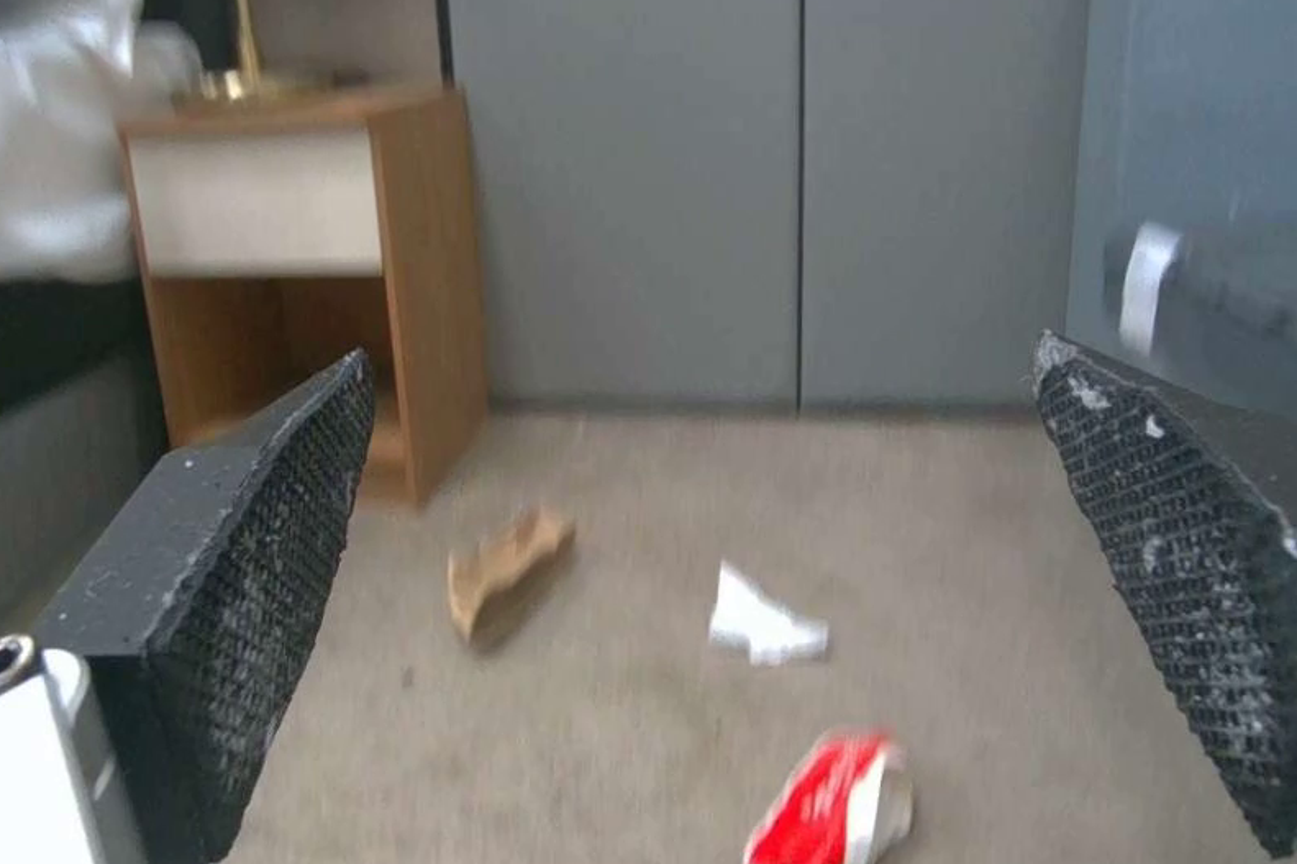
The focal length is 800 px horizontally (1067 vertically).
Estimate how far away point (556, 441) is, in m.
1.340
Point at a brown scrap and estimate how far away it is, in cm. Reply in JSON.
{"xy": [504, 568], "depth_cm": 100.2}
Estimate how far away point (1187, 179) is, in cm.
97.8
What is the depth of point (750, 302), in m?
1.295
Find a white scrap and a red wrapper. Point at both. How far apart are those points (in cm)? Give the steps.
White scrap: pixel (764, 618), depth ≈ 91.2 cm
Red wrapper: pixel (828, 809), depth ≈ 65.5 cm
Offset in the image plane ≈ 5.5 cm
Depth offset = 91.2 - 65.5 = 25.7 cm
Straight-line distance = √(offset in the image plane² + depth offset²) = √(5.5² + 25.7²) = 26.3 cm
